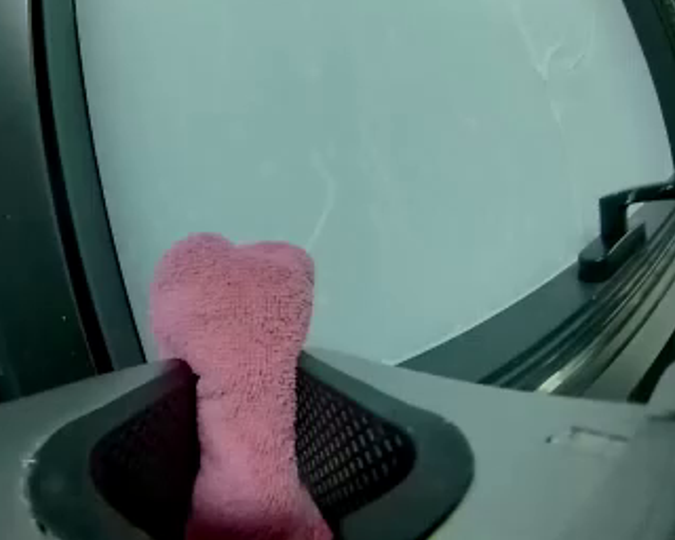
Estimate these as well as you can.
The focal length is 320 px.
the cloth at (237, 422) range from camera = 9.8 cm.
Euclidean the spot at (494, 43)–the cloth at (237, 422) = 32.7 cm.
the spot at (494, 43) behind the spot at (264, 58) (depth) = 7.7 cm.
the spot at (180, 325) distance from lens = 9.3 cm.
the spot at (260, 422) or the spot at (306, 39) in front = The spot at (260, 422).
distance the spot at (180, 155) to the spot at (306, 39) = 11.3 cm.
the spot at (180, 155) depth = 15.3 cm.
the spot at (167, 186) ↔ the spot at (180, 325) distance = 9.8 cm.
